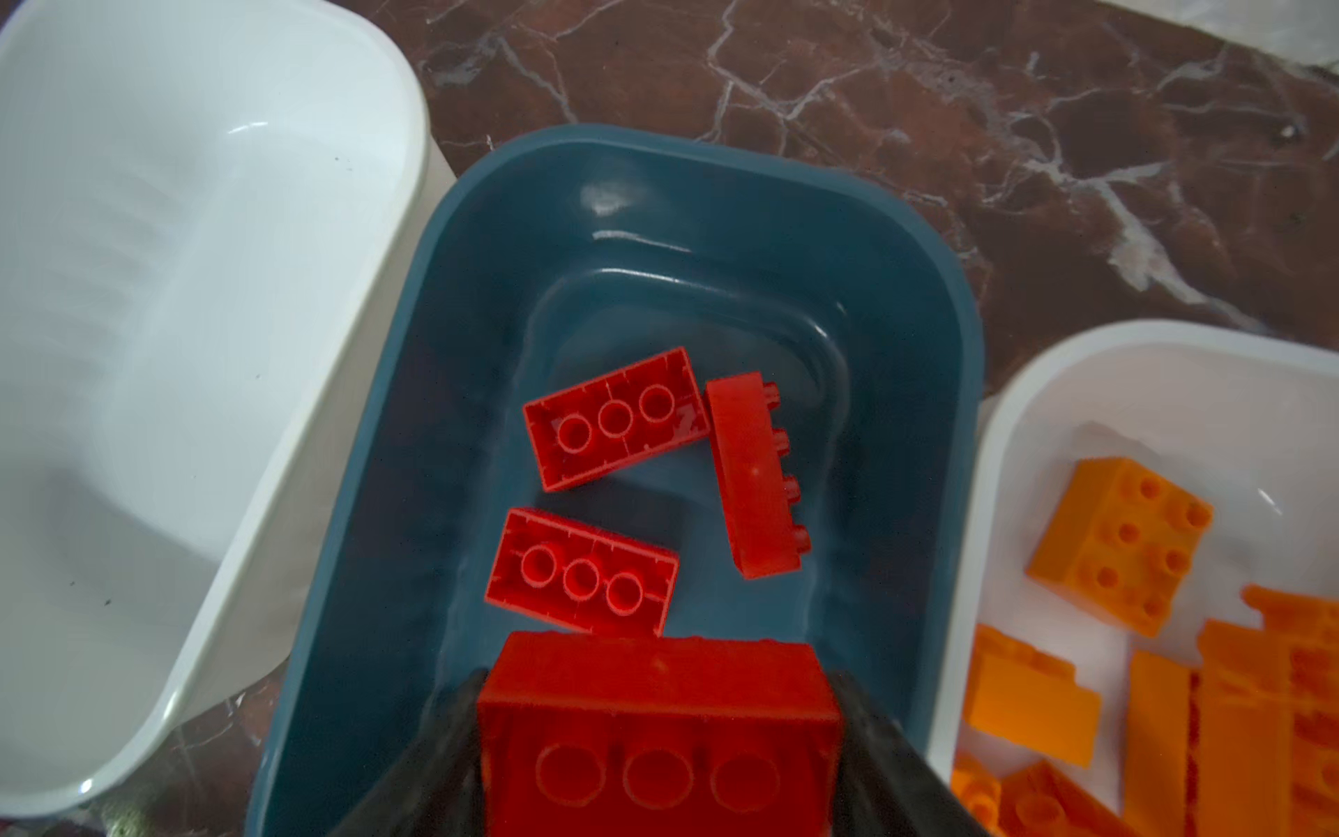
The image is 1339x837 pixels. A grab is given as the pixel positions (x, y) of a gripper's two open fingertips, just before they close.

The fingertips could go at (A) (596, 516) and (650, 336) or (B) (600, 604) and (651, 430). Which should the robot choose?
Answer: A

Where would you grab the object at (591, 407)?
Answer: [[630, 536], [690, 306]]

